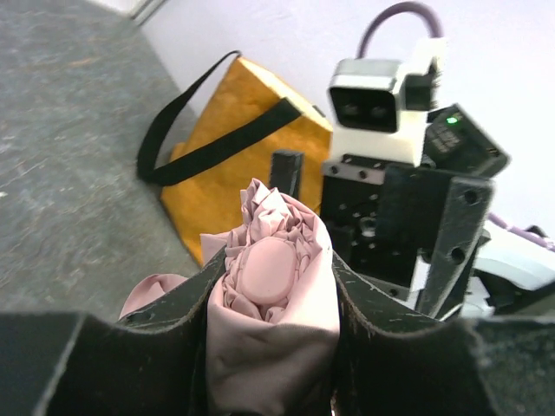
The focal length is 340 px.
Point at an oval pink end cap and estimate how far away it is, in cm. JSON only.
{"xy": [266, 279], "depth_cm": 10.2}
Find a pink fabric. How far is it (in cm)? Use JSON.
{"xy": [272, 331], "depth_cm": 8.4}
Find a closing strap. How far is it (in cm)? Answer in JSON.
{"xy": [211, 155], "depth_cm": 46.2}
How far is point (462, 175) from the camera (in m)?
0.195
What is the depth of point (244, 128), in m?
0.442
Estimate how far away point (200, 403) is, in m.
0.080
